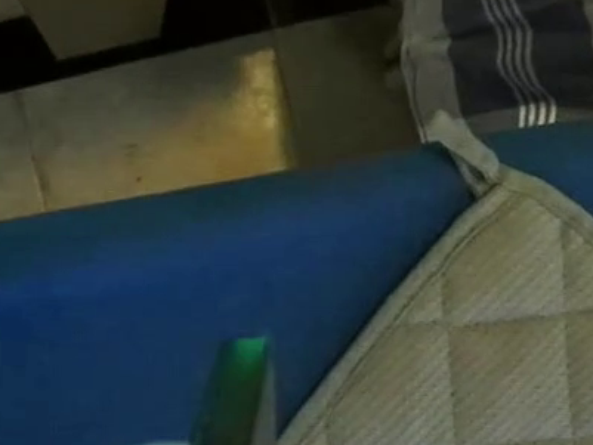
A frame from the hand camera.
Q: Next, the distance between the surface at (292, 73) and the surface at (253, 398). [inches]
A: 46.8 in
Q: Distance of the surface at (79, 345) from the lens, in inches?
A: 17.1 in
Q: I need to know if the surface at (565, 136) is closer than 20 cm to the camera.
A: no
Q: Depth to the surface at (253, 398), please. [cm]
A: 13.8 cm
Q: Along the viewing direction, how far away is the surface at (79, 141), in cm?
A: 128.4 cm
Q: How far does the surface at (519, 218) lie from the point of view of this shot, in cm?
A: 45.5 cm
